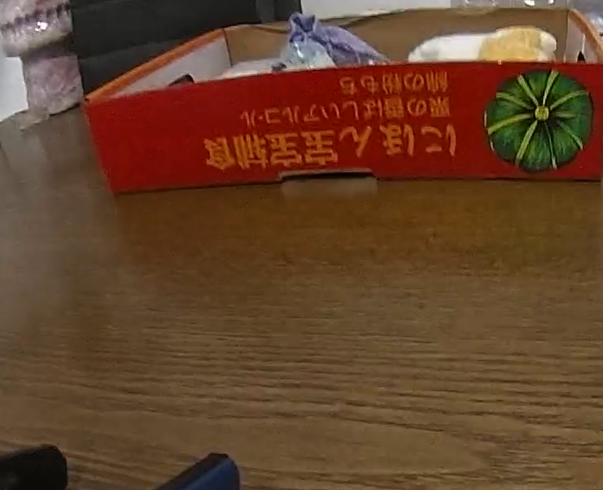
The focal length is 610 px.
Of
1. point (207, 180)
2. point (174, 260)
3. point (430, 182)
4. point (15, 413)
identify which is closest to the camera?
point (15, 413)

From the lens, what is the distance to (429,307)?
0.234 metres

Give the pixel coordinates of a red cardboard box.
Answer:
(351, 135)

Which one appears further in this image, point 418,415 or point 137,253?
point 137,253

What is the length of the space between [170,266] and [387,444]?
6.51 inches

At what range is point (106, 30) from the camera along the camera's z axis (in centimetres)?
65.4

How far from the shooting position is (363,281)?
10.20 inches

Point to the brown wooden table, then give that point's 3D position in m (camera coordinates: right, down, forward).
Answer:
(432, 318), at (0.050, 0.028, 0.227)

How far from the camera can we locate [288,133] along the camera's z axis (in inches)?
13.63

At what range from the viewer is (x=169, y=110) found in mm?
359

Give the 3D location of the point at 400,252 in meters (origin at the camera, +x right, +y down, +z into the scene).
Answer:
(0.045, 0.003, 0.274)

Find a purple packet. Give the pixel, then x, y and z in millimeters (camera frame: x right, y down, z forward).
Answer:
(317, 33), at (7, -152, 420)

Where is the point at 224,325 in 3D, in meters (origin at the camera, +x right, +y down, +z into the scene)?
(-0.033, 0.033, 0.250)

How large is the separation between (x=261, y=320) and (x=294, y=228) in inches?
3.04

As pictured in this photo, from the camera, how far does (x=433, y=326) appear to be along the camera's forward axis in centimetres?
22.3

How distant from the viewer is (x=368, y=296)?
0.248m

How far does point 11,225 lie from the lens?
1.353 feet

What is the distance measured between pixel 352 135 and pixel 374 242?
0.078m

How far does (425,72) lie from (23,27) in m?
0.590

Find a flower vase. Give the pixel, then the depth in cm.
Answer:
(33, 17), 66.9 cm
